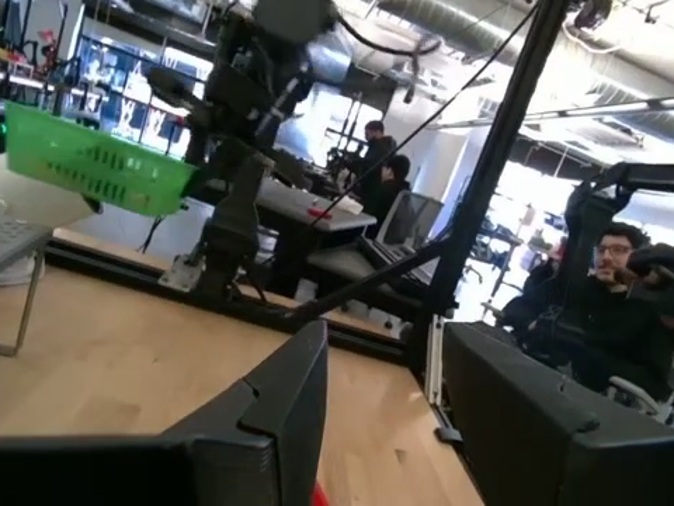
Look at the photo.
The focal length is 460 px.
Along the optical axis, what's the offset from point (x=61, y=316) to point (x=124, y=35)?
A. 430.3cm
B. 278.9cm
A. 430.3cm

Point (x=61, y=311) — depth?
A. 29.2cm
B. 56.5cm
B. 56.5cm

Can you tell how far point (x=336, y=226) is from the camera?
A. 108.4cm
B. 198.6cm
A. 108.4cm

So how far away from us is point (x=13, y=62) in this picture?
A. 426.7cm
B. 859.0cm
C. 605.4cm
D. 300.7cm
A. 426.7cm

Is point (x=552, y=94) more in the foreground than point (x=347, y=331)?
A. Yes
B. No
B. No

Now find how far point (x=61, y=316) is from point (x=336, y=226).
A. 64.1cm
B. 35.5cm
A. 64.1cm

